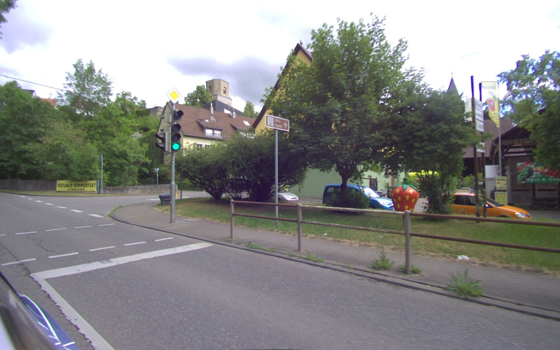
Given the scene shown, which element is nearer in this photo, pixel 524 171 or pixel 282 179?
pixel 282 179

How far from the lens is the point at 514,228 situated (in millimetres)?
7786

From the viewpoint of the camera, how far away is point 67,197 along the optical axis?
84.4ft

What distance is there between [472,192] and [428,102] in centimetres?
299

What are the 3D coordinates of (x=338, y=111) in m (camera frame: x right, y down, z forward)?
(2.11, -2.04, 9.76)

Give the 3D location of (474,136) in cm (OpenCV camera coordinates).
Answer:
(578, -108, 846)

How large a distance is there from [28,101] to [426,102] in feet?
142

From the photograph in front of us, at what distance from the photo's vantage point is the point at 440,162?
921 centimetres

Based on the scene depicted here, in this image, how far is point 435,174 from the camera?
9.14m

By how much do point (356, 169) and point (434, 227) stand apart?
380 centimetres

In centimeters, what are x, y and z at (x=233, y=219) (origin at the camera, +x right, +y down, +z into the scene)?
(-148, 153, 1017)

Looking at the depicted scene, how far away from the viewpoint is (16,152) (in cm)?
3161

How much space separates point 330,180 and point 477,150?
16.3 m

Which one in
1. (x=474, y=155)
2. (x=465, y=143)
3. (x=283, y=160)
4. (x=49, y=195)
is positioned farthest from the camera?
(x=49, y=195)

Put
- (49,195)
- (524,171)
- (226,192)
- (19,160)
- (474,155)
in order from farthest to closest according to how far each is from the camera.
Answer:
(19,160), (49,195), (524,171), (226,192), (474,155)

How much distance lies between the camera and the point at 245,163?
13.1 m

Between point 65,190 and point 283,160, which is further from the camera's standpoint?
point 65,190

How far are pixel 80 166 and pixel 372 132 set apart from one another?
2861 centimetres

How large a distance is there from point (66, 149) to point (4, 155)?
10324 mm

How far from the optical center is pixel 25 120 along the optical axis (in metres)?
32.7

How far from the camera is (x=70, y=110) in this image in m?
40.5

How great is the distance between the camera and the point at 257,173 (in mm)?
13036

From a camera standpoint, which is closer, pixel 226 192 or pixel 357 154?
pixel 357 154
